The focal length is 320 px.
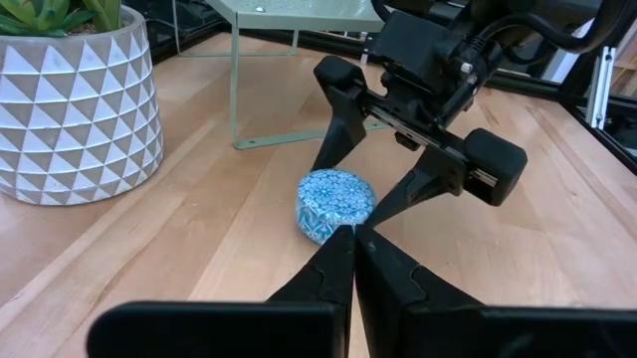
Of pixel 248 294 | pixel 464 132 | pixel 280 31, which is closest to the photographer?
pixel 248 294

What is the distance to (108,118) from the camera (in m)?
0.227

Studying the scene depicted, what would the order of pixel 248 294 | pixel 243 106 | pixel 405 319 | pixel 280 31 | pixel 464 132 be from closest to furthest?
pixel 405 319 < pixel 248 294 < pixel 243 106 < pixel 464 132 < pixel 280 31

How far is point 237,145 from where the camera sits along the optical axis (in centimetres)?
34.7

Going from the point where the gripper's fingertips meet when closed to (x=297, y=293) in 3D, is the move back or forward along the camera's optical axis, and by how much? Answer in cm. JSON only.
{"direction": "back", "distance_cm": 4.9}

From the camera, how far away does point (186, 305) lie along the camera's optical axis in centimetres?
3.5

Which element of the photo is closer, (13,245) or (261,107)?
(13,245)

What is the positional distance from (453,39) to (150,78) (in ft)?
0.749

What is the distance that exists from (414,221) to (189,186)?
0.676ft

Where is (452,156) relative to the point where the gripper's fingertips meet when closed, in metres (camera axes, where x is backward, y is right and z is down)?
(-0.116, 0.082, -0.037)

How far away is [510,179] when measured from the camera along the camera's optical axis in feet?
0.686

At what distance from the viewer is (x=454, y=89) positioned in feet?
0.754

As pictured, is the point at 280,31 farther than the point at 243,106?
Yes

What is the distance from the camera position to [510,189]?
0.228m

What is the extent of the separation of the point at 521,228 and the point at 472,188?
0.378 ft

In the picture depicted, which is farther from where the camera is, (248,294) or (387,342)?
(248,294)

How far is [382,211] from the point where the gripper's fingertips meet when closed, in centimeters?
13.7

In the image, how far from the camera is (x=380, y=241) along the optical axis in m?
0.090

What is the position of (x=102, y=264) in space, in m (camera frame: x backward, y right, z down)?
(-0.214, -0.147, 0.054)

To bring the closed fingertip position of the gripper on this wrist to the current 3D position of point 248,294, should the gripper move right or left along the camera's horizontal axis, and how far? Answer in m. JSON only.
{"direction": "left", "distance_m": 0.059}

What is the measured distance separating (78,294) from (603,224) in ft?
1.547

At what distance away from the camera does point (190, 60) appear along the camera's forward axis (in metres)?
0.535

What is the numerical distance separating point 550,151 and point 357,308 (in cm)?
41.2

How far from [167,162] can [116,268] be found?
4.88 inches

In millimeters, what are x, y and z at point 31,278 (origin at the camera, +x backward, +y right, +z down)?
(-198, -180, 60)

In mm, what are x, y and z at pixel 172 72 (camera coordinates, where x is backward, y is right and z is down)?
(-485, -225, -168)

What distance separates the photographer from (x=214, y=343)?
3.6 centimetres
